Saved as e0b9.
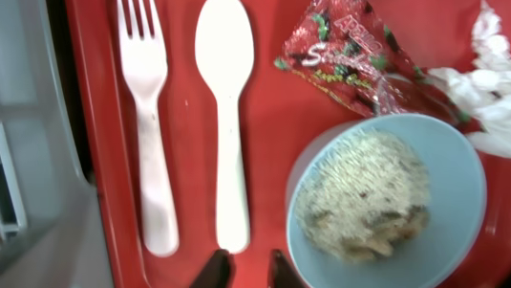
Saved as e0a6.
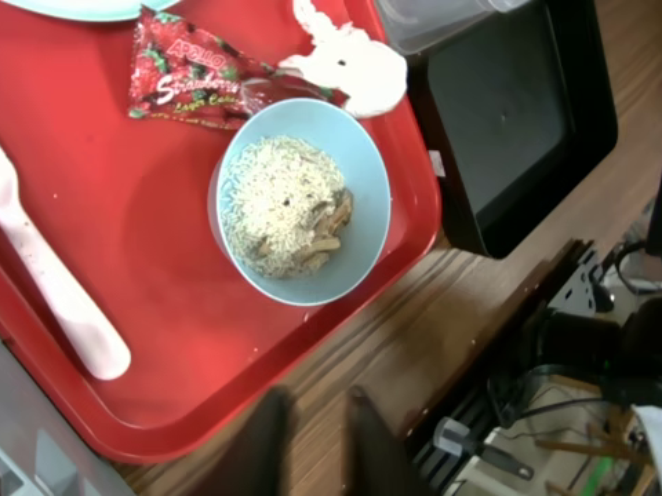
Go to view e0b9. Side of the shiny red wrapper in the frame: right.
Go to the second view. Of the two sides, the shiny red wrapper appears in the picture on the left.
